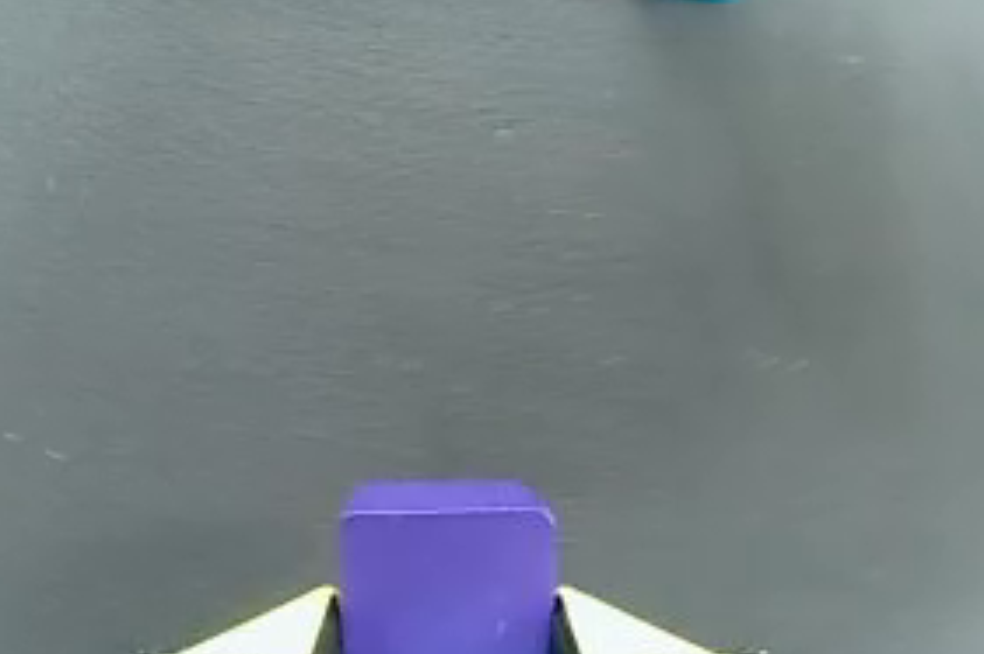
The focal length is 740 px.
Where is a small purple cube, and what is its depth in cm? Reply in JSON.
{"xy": [449, 592], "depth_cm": 10.1}
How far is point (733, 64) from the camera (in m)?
0.18
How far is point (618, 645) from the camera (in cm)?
8.7
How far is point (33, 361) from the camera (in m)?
0.16
